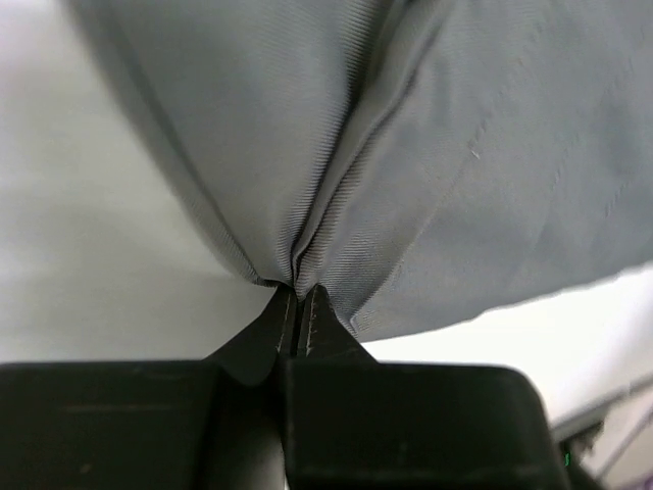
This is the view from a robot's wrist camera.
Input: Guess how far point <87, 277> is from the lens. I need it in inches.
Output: 4.4 in
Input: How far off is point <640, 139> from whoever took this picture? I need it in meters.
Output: 0.225 m
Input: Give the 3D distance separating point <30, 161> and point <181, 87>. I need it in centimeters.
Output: 4.0 cm
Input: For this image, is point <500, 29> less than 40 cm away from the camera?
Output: yes
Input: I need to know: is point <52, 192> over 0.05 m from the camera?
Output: yes
